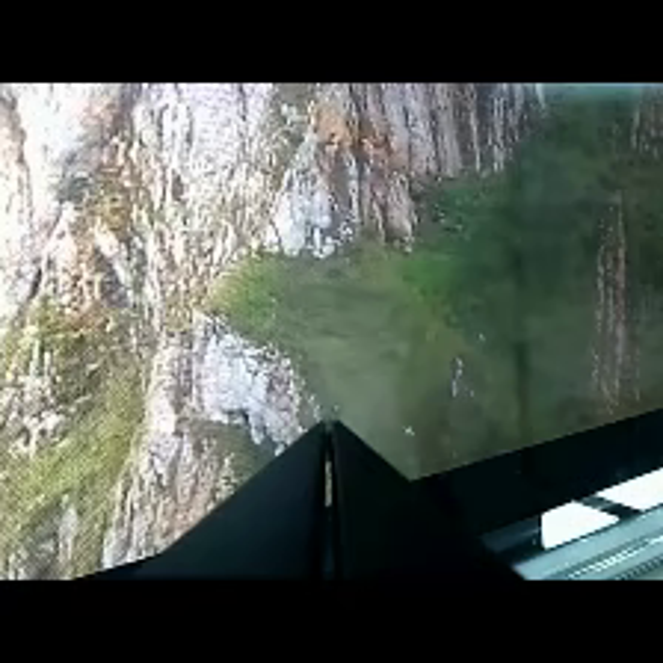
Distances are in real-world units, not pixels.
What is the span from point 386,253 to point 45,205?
147 millimetres

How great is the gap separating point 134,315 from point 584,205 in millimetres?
253

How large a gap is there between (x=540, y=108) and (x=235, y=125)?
17.2 cm

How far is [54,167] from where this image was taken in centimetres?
25.2

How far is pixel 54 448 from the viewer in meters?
0.260

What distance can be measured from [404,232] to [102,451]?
164 mm

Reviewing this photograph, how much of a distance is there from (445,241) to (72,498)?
0.201 m

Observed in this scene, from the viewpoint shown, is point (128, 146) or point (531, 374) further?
point (531, 374)

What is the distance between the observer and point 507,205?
35.8 cm

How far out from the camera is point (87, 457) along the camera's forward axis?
0.871 ft

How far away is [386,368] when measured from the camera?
0.330 meters

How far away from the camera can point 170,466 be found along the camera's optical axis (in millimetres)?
282

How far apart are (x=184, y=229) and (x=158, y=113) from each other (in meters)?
0.044

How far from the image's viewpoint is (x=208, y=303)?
11.17 inches

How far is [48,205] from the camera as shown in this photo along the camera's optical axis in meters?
0.253

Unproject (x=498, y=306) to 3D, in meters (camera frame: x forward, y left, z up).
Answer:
(0.361, -0.096, 0.019)

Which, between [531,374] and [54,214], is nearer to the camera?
[54,214]

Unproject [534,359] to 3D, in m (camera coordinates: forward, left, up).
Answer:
(0.377, -0.119, -0.009)

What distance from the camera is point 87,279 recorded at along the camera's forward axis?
0.260 m

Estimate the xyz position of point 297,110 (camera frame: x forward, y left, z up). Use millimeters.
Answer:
(296, 5, 97)
